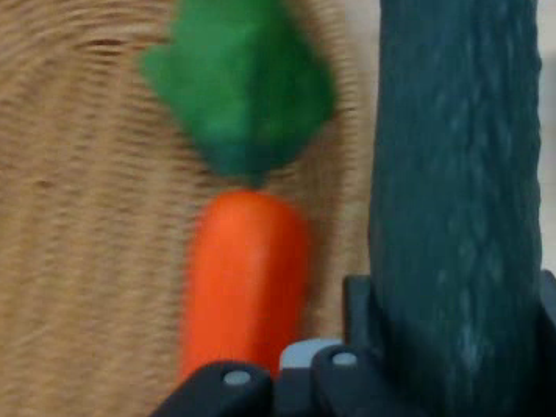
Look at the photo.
* **distance camera to the carrot at (x=247, y=291):** 0.333 m
* **distance camera to the surface at (x=75, y=189):** 0.405 m
* **distance camera to the surface at (x=436, y=219):** 0.160 m
* **distance camera to the surface at (x=149, y=61):** 0.370 m
